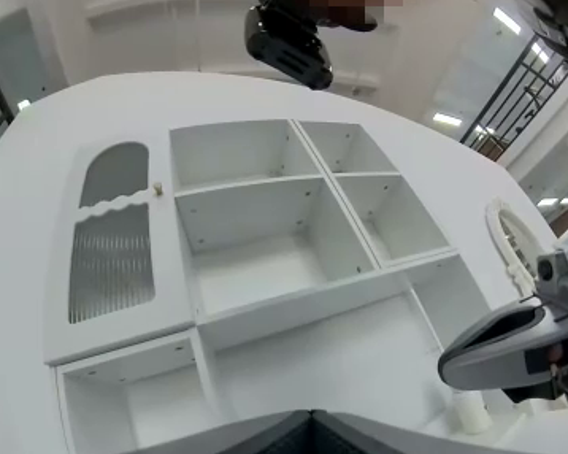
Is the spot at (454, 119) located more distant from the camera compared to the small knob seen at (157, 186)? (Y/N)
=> Y
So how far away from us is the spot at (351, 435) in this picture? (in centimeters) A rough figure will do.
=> 6 cm
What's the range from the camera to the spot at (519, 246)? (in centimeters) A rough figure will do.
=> 112 cm
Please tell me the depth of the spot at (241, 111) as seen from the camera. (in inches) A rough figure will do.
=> 53 in
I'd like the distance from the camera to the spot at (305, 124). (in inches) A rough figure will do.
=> 34 in
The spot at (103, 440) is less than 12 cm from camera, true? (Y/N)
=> N
